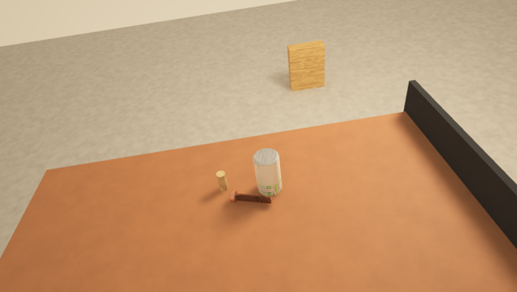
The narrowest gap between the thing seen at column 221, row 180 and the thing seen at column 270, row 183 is 0.08 m.
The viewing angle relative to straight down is 51°.
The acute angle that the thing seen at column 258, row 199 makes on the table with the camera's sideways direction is 12°.
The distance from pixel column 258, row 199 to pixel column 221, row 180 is 0.12 m.
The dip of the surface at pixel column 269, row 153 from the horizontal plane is 0°.
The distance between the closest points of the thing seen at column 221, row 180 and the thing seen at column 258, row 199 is 0.03 m.
